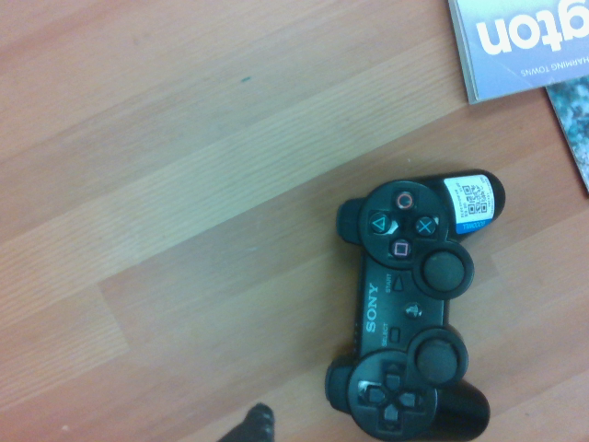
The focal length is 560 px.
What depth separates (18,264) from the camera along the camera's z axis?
1.022 ft

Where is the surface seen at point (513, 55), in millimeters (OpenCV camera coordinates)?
(120, -87, 309)

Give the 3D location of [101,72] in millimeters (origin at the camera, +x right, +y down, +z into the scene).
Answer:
(-108, -79, 314)

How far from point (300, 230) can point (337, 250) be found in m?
0.024

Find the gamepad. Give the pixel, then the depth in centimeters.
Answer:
(415, 313), 27.3 centimeters

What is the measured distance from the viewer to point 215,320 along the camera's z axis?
315mm

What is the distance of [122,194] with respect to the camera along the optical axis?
313 mm

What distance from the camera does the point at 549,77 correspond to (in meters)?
0.311

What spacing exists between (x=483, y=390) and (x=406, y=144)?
0.147m

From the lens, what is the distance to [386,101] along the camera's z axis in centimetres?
31.8

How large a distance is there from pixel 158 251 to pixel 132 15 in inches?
5.25

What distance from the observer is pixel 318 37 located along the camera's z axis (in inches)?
12.52

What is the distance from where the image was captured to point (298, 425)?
317 millimetres

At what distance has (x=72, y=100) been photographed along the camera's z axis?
31.3 cm

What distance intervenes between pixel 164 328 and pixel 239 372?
1.93 inches
